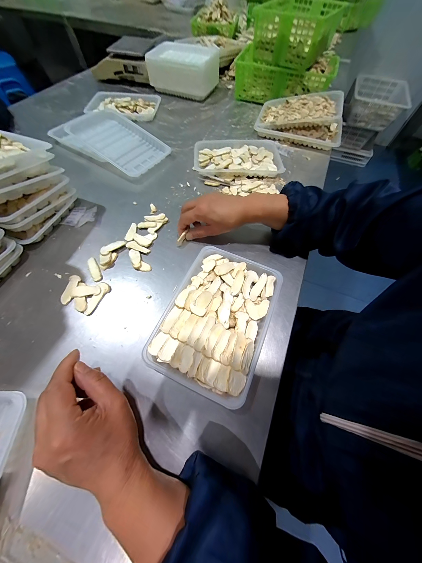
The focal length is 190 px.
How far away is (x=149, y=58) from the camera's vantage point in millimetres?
700

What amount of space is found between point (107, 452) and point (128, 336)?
0.157 metres

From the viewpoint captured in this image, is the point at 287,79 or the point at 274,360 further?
the point at 287,79

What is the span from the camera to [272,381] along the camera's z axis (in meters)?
0.290

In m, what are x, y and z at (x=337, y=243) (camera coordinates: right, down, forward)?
(0.212, -0.064, 0.318)

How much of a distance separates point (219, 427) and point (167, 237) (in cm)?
34.9

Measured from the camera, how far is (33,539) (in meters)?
0.207

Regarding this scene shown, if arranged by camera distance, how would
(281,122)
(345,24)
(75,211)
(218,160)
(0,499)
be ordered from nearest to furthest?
(0,499)
(75,211)
(218,160)
(281,122)
(345,24)

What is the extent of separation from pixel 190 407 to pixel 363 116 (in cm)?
244.5

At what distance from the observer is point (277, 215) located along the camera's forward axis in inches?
13.26

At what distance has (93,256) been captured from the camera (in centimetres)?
38.5

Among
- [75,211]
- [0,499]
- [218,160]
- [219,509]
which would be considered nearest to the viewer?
[219,509]

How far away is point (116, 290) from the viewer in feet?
1.150

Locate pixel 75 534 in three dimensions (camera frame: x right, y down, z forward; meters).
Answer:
(-0.156, 0.292, 0.219)

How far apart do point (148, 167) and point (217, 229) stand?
0.324m

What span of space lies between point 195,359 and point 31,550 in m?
0.255

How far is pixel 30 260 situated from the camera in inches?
14.99

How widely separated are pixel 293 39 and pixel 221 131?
13.22 inches

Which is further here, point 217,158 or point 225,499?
point 217,158

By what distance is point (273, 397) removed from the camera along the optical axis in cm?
28.0

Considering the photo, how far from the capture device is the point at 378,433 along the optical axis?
17.0 centimetres

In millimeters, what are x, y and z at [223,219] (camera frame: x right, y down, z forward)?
(23, -114, 352)

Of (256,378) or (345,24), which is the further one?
(345,24)
